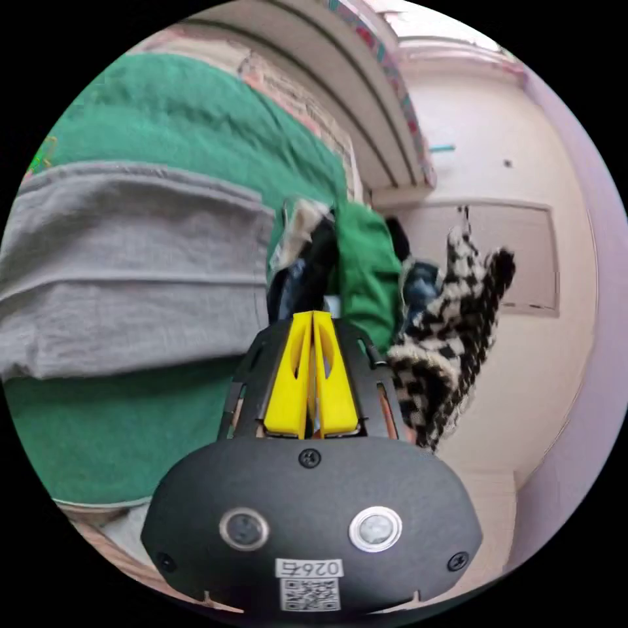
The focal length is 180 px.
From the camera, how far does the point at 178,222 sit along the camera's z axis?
241 mm

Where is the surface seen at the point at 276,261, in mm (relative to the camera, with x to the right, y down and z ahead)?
(-101, -145, 440)

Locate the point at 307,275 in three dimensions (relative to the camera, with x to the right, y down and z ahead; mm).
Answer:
(-19, -86, 351)

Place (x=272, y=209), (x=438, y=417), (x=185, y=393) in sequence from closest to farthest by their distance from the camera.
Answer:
(x=438, y=417) → (x=185, y=393) → (x=272, y=209)

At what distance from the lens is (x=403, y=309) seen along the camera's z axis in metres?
0.25

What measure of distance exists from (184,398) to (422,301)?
0.45 meters

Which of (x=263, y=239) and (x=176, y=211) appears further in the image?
(x=263, y=239)

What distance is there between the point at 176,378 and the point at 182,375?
15 mm

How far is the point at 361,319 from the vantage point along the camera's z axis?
267 mm

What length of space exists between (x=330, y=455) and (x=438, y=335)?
226 millimetres

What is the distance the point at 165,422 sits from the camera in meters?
0.25

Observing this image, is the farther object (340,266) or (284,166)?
(284,166)

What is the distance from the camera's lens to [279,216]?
17.14 inches

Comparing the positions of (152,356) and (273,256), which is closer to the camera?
(152,356)

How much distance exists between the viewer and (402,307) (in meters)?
0.26

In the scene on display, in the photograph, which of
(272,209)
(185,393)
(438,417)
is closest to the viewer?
(438,417)

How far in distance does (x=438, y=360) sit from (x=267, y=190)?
501 mm

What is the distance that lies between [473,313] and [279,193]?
504 millimetres

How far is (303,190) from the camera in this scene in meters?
0.49

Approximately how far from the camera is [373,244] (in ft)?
0.89

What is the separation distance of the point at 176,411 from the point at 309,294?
0.35 meters

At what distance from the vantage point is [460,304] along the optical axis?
19.2 cm

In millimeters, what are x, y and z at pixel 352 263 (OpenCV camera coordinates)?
(53, -82, 264)
